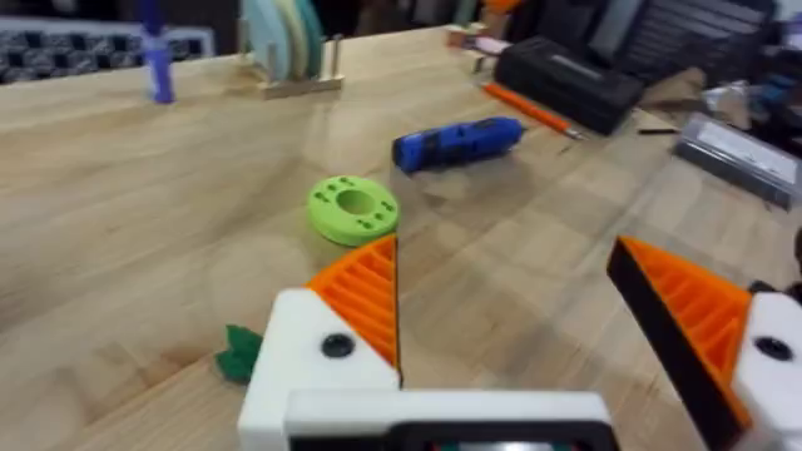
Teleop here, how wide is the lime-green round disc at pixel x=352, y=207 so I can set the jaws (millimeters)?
The width of the lime-green round disc at pixel x=352, y=207 is 85 millimeters.
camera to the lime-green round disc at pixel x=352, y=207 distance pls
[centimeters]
The estimated depth of the lime-green round disc at pixel x=352, y=207 from the camera is 46 centimeters.
